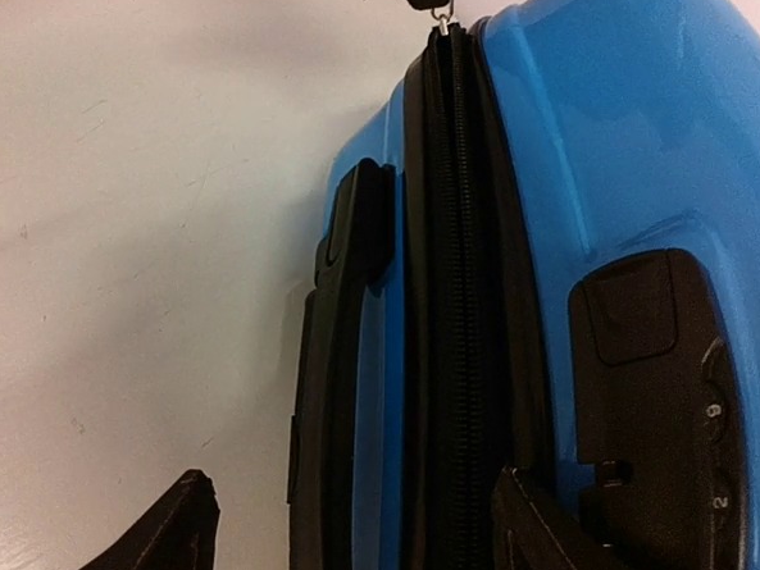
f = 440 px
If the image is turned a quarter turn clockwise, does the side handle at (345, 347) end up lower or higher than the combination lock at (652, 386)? higher
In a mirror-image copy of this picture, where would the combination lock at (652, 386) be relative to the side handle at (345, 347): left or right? left
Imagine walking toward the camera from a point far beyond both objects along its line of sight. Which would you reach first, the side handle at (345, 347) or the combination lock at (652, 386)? the side handle
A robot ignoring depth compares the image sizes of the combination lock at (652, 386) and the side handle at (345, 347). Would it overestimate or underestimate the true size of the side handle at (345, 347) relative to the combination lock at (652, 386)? underestimate
